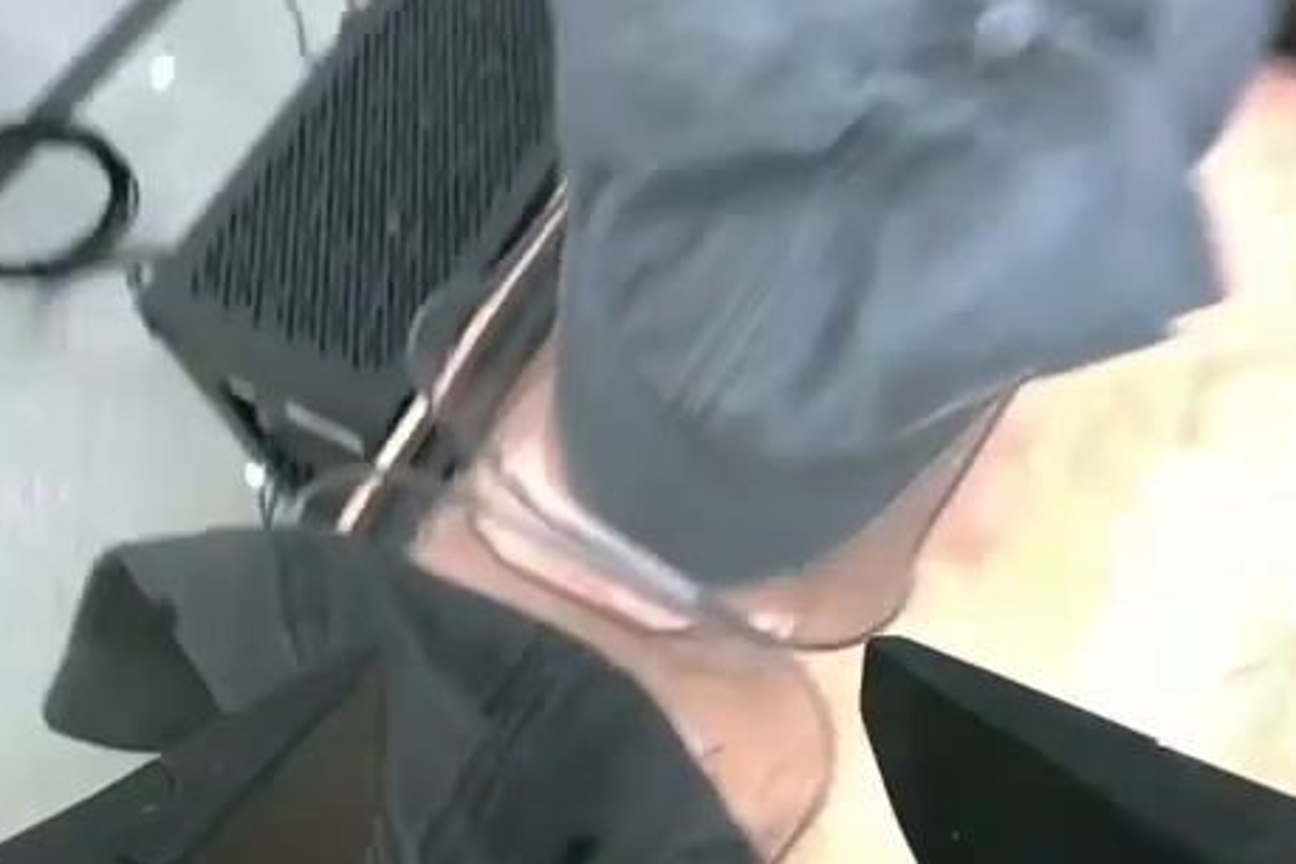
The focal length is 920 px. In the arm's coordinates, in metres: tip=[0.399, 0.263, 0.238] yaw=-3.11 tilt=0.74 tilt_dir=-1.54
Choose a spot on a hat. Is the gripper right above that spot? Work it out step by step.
Hat: pixel (890, 227)
Going straight down, the gripper lands at: (561, 811)
Error right in the image ≈ 0.088 m
Error up in the image ≈ 0.141 m
Image right, in the arm's axes = (cos(yaw), sin(yaw)) = (cos(-3.11), sin(-3.11)) = (-1.000, -0.032)
Image up, in the arm's axes = (-sin(yaw), cos(yaw)) = (0.032, -1.000)
Move = error right * image right + error up * image up = 0.088 * (-1.000, -0.032) + 0.141 * (0.032, -1.000) = (-0.083, -0.144) m
Target = tip + move = (0.399, 0.263) + (-0.083, -0.144) = (0.316, 0.119) m
Distance to move = sqrt((-0.083)^2 + (-0.144)^2) = 0.166 m
Lined up (within 0.02 m)? 0.166 >= 0.02, so no
